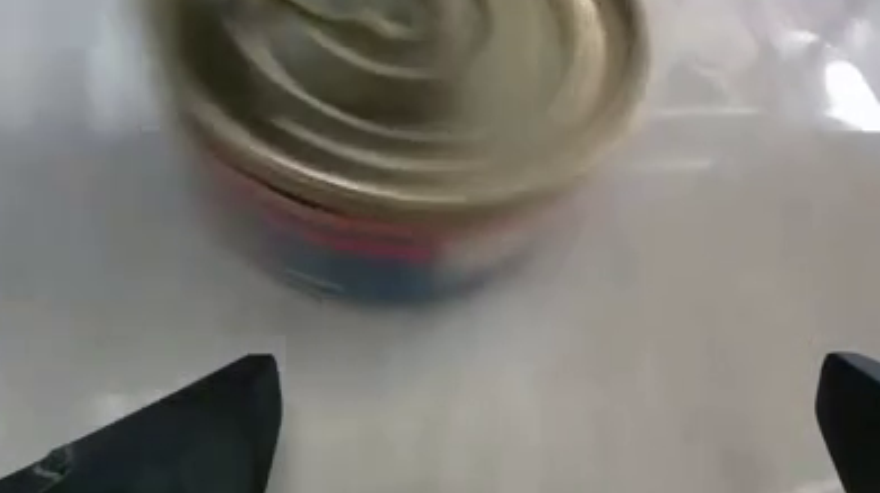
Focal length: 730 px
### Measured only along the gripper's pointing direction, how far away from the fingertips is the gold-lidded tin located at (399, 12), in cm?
Approx. 3.2 cm.

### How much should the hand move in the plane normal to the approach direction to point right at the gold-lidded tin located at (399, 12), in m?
The alignment correction needed for the gold-lidded tin located at (399, 12) in the gripper's frame is 0.028 m left and 0.054 m up.

